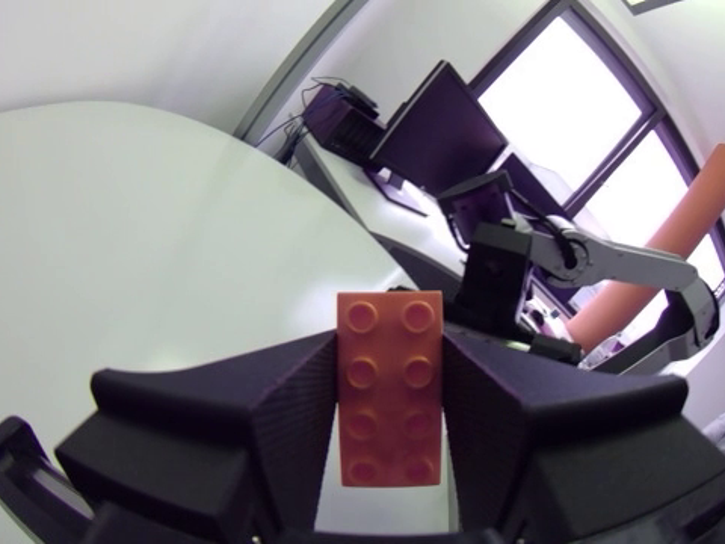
Is the spot at pixel (524, 126) set back farther from the camera than the spot at pixel (458, 432)? (yes/no)
Answer:
Yes.
I'm wondering how far the spot at pixel (524, 126) is from the spot at pixel (458, 432).
Answer:
~2.23 m.
Distance of the spot at pixel (556, 47) from the lens?
Answer:
~1.55 m.
How far from the camera would you say the spot at pixel (500, 370) is?
Answer:
~0.06 m.
distance camera the spot at pixel (550, 124)
Answer:
~1.80 m.
Compute the depth of the spot at pixel (595, 188) in camera coordinates.
Answer:
~1.88 m.
